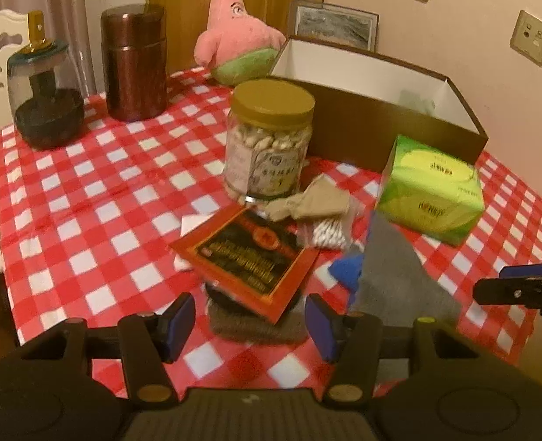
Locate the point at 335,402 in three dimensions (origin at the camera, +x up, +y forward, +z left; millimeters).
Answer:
(-37, 59, -14)

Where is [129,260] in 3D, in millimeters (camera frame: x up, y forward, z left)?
(-43, 329, 153)

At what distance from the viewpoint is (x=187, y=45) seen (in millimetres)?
634

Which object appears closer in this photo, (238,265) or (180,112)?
(238,265)

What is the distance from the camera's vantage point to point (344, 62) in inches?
23.35

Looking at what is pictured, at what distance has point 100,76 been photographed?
1.190 meters

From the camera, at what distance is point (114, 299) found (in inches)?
11.55

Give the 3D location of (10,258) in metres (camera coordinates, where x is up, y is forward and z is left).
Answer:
(-0.046, 0.293, 0.304)

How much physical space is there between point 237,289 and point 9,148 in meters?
0.490

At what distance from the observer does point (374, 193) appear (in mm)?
457

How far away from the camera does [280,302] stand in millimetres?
267

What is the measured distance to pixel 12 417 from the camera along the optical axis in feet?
0.129

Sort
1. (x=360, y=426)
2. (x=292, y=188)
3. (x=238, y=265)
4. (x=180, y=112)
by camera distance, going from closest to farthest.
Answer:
(x=360, y=426), (x=238, y=265), (x=292, y=188), (x=180, y=112)

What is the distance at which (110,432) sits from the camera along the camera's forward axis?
0.145 ft

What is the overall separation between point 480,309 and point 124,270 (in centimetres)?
42.3

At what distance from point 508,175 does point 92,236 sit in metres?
0.760

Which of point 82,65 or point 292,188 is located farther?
point 82,65

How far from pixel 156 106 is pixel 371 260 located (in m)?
0.433

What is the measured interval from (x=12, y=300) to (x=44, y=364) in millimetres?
305

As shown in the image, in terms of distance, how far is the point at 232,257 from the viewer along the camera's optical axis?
0.948ft

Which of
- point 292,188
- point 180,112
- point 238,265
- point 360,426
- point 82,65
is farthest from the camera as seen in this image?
point 82,65

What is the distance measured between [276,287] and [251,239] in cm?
6.6

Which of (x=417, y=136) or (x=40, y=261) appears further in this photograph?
(x=417, y=136)
